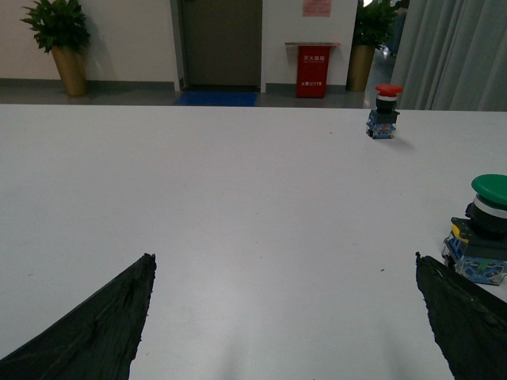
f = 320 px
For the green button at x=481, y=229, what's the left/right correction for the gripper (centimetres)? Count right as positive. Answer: 14.5
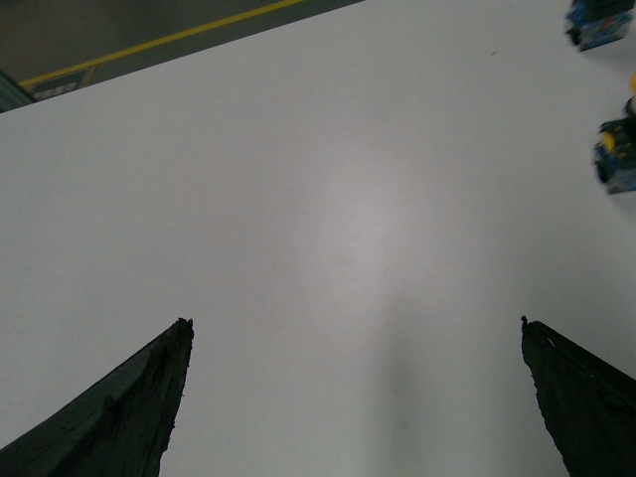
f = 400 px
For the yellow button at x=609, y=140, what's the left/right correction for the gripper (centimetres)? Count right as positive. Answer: 16.3
